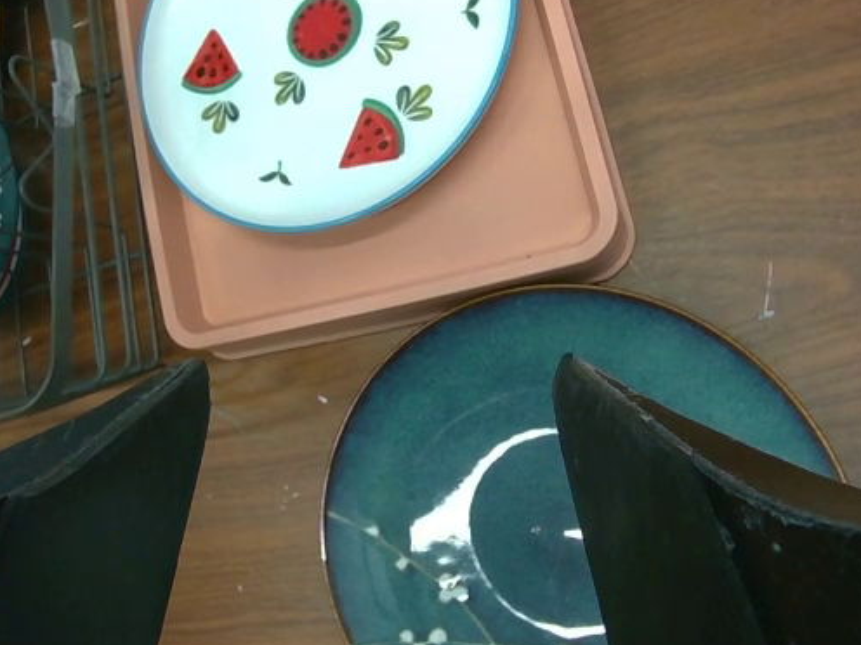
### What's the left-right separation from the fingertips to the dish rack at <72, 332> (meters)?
0.192 meters to the left.

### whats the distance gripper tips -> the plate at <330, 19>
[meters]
I estimate 0.249 meters.

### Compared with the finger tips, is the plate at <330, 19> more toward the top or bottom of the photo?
The plate at <330, 19> is closer to the top edge than the finger tips.

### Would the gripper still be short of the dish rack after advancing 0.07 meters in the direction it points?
yes

